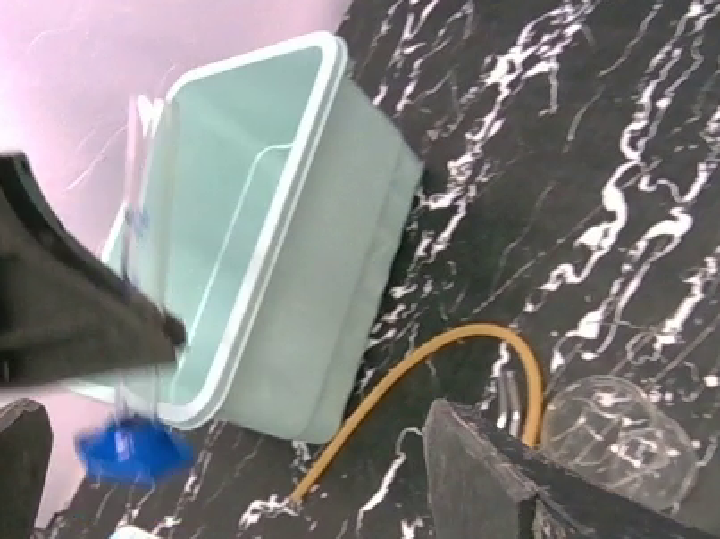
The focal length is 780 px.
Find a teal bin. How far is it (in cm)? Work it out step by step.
Location: (301, 138)
Endpoints: (208, 421), (325, 33)
Size in pixels = √((325 − 208)² + (421 − 33)²) = 405 px
Actual size ≈ 27.5 cm
Depth = focal length × actual size / size in pixels = 780 × 27.5 / 405 = 53.0 cm
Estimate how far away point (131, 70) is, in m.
0.751
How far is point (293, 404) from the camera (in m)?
0.536
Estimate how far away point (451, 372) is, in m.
0.534
